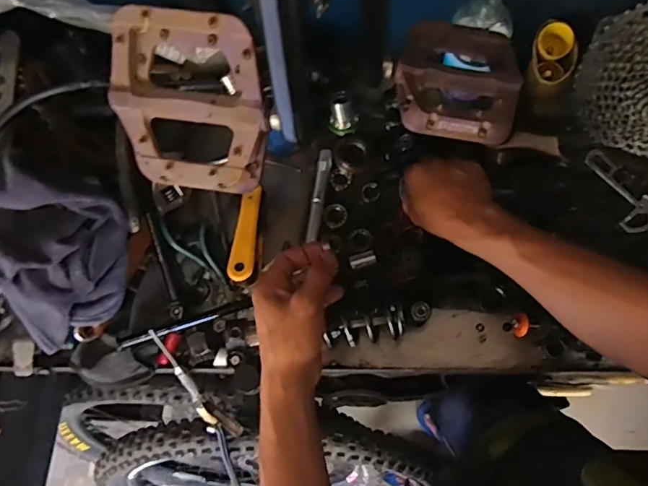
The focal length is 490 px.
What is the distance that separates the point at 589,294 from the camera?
0.410 m

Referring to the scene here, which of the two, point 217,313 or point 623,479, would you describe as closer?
point 623,479

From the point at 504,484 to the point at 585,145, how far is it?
1.473 feet

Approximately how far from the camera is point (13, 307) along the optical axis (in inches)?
22.02

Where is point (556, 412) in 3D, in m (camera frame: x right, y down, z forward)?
(0.317, 0.231, 0.624)

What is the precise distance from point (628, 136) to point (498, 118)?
1.196ft

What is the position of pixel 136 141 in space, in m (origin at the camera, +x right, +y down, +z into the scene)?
(-0.117, -0.065, 0.340)

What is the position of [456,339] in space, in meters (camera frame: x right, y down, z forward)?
(0.162, 0.118, 0.578)

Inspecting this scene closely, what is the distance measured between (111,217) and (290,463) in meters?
0.324

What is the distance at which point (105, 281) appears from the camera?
56.9 cm

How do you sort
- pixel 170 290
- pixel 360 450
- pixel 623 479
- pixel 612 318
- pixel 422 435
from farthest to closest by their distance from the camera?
pixel 422 435 > pixel 360 450 > pixel 170 290 > pixel 612 318 > pixel 623 479

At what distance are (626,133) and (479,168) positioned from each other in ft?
0.786

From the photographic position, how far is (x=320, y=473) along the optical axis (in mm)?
412

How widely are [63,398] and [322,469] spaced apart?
0.618 metres

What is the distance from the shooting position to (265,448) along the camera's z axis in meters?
0.406

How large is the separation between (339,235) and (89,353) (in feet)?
1.029

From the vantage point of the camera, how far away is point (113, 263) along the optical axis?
566mm

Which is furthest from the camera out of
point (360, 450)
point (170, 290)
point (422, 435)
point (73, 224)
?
point (422, 435)

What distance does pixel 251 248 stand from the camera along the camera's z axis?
602mm

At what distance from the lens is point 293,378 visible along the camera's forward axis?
0.425m

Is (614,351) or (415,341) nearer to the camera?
(614,351)

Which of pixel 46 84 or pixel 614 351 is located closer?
pixel 614 351

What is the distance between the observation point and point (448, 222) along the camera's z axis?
0.520m
